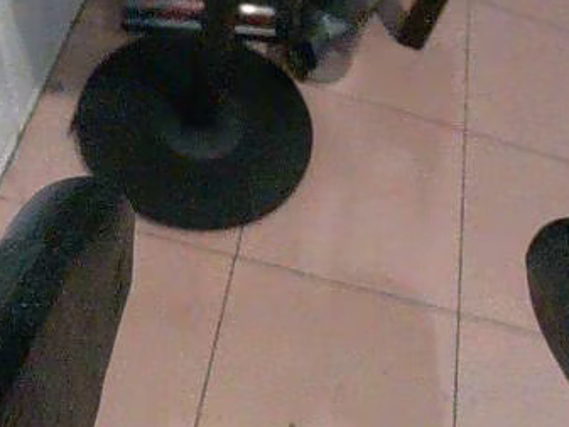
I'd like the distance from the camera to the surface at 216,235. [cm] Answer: 80.0 centimetres
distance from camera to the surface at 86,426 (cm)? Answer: 8.2 centimetres
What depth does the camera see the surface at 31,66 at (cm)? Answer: 74.1 centimetres
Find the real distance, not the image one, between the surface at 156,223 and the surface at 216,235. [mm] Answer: 70 millimetres
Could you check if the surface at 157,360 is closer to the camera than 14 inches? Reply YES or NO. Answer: NO
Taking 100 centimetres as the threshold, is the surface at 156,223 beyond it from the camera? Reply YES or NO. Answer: NO
